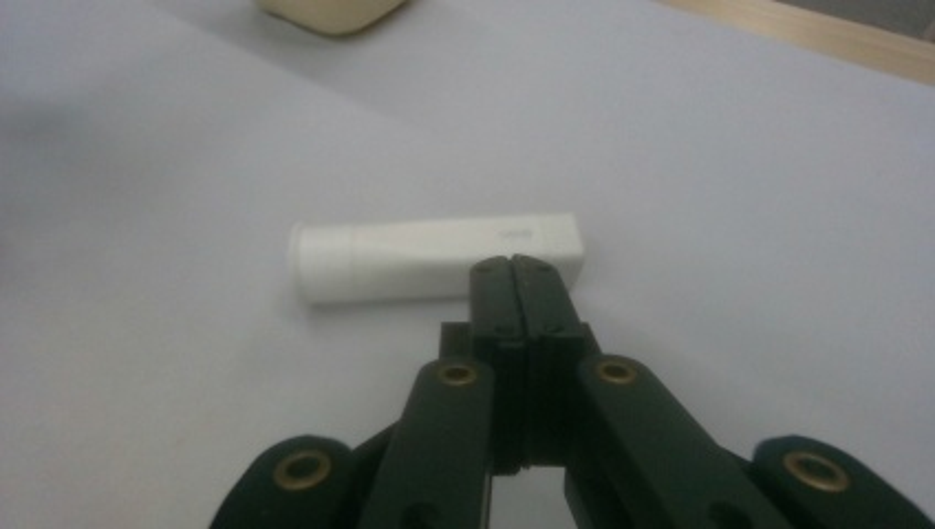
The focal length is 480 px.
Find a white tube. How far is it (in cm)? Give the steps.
Position in the image: (406, 258)
Edges: (292, 265), (583, 252)
Span in the image = √((583 − 292)² + (265 − 252)²) = 291 px
Actual span ≈ 8.8 cm
Distance = focal length × actual span / span in the image = 480 × 8.8 / 291 = 14.5 cm
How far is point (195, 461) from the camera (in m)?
0.130
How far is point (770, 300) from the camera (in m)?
0.163
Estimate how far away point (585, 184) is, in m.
0.193
